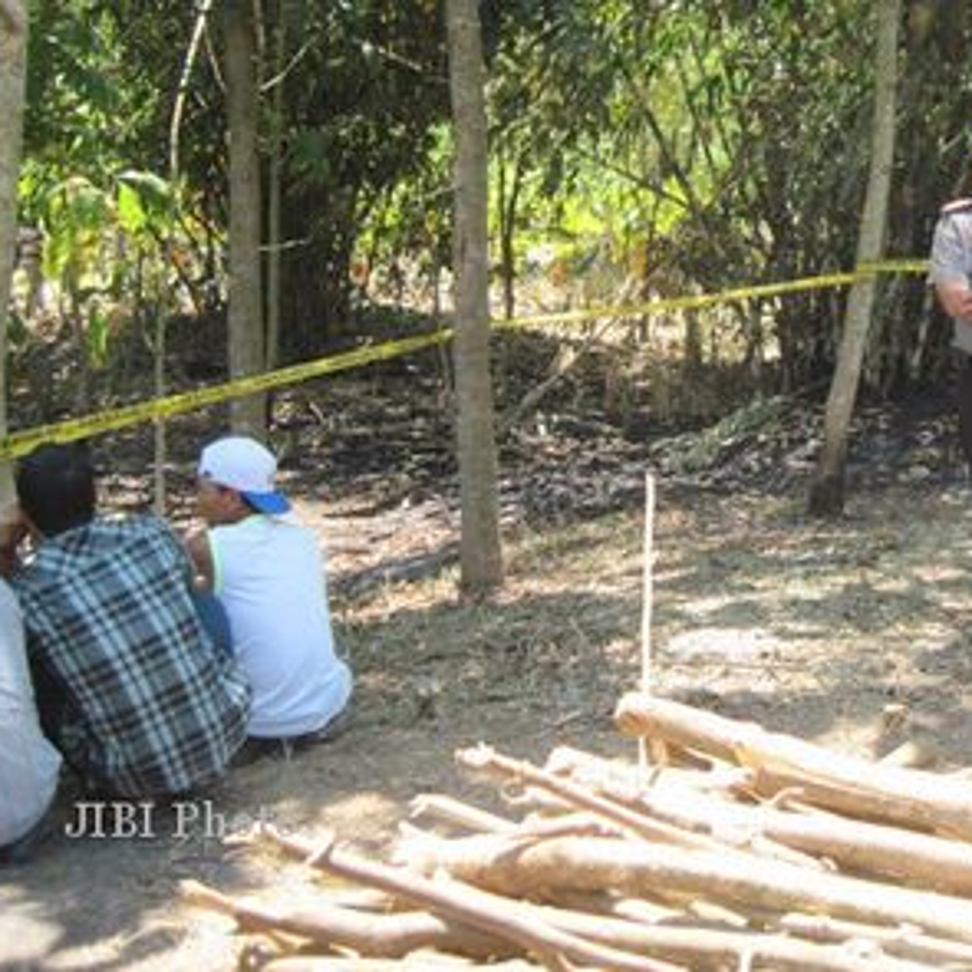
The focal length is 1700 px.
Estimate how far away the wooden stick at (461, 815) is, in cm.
302.0
